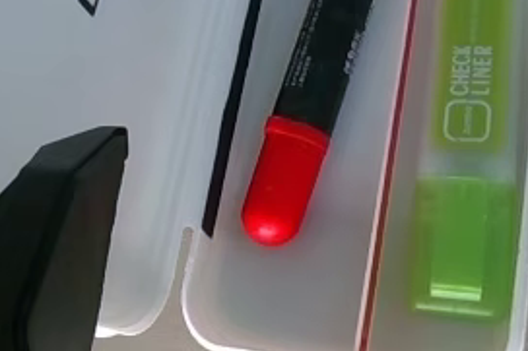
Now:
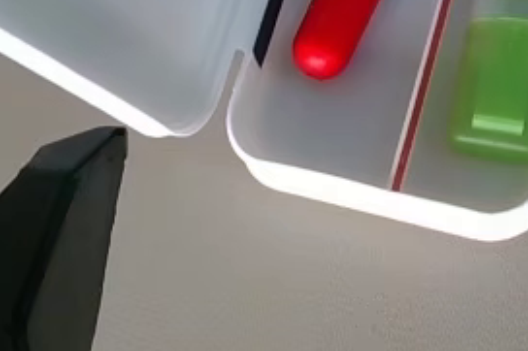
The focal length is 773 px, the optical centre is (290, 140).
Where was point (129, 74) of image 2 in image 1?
hidden
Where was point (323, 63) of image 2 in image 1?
[273, 231]
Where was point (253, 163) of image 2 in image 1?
[212, 347]
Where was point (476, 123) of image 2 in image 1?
[434, 289]
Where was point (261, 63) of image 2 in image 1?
[210, 237]
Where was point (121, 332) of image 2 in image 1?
out of view
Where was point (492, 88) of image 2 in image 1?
[446, 251]
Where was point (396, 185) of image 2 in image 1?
out of view
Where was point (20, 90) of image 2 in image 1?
out of view
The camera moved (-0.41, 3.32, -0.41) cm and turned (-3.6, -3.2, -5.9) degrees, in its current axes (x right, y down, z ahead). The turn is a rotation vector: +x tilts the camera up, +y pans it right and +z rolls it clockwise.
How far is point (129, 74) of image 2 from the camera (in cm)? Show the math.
In image 1: hidden, so can't triangulate
Depth by eye ~ 18.3 cm
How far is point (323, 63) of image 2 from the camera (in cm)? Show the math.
In image 1: (273, 231)
Lens distortion: small
Corrected for the turn = (273, 231) rotated by (3.6, 3.2, 5.9) degrees = (309, 182)
Disparity in y = 182 - 63 = 119 px
Pixels from centre = 182 - 140 = 42 px
Depth = (focal length * move down - pixels from centre * move ahead) / disparity = (773 * 3.32 - 42 * (-0.41)) / 119 = (2566.36 - (-17.22)) / 119 = 2583.58 / 119 = 21.7 cm
